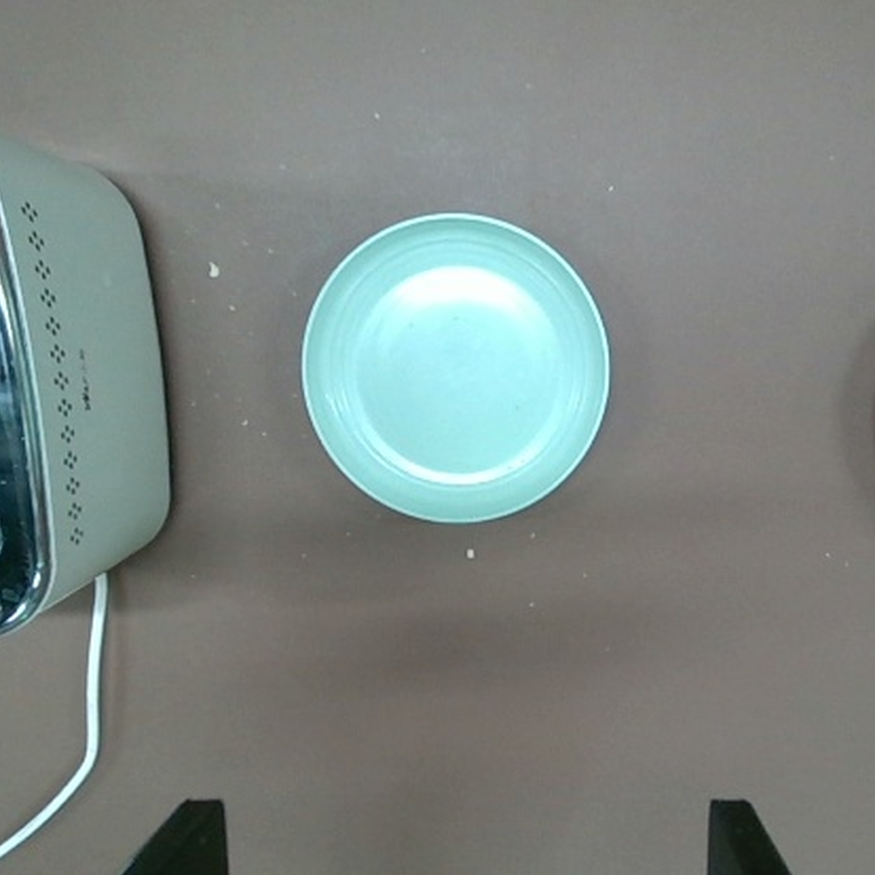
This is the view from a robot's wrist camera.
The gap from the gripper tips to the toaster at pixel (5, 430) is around thirty-two centimetres.
